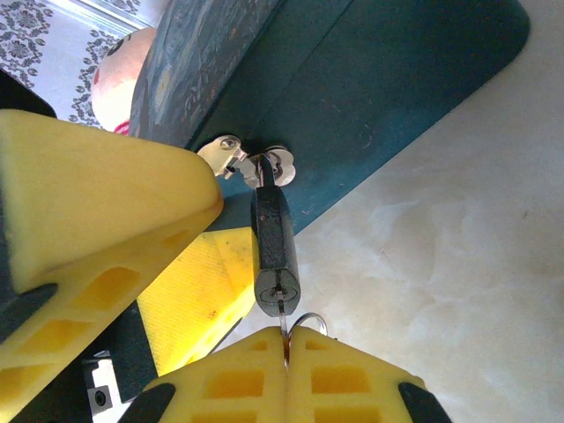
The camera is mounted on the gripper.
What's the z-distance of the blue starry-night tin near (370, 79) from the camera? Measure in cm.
The depth is 10.0 centimeters.
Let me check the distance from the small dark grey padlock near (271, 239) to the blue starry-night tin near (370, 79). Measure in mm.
They're about 55 millimeters apart.
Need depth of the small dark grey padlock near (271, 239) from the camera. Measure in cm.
It's 9.1 centimeters away.
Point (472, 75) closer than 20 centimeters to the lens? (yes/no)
Yes
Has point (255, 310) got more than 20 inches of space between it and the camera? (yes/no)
No
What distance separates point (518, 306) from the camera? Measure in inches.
That's 3.7 inches.
